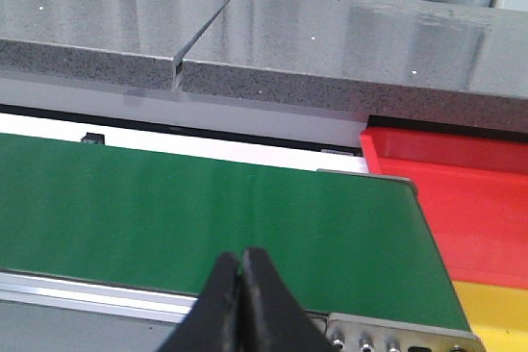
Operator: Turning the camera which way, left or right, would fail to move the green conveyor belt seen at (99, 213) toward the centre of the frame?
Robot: right
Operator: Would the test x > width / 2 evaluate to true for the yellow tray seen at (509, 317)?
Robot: yes
